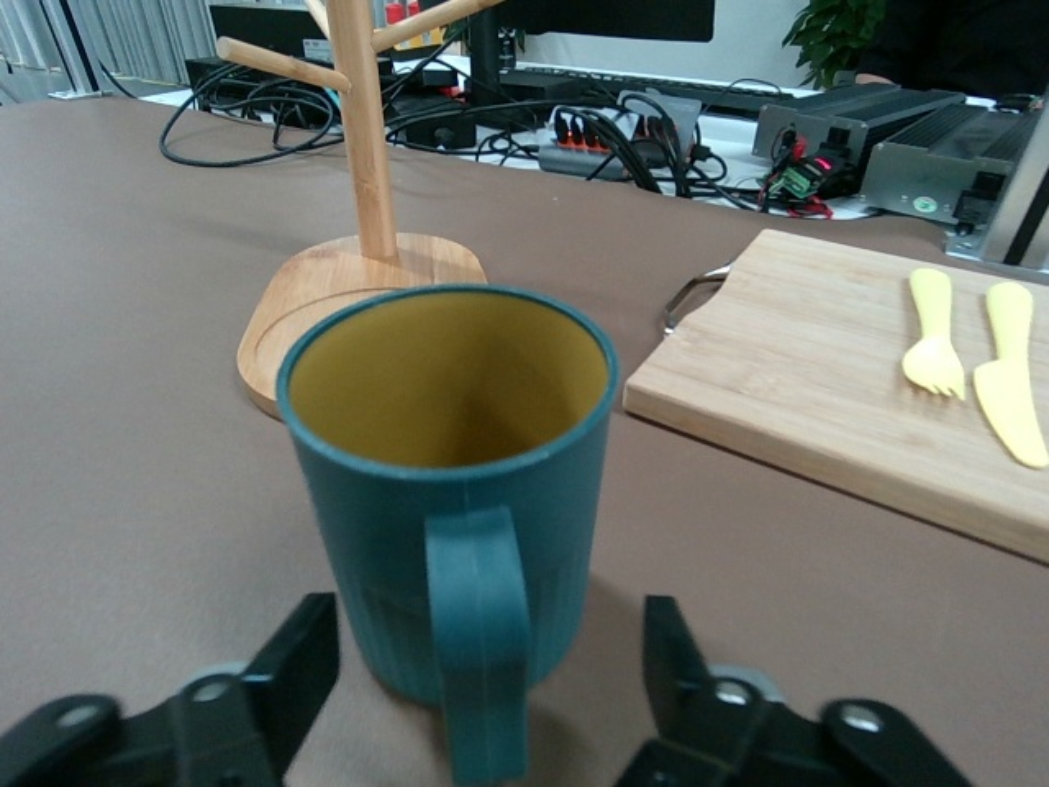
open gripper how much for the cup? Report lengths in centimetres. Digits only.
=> 6.9
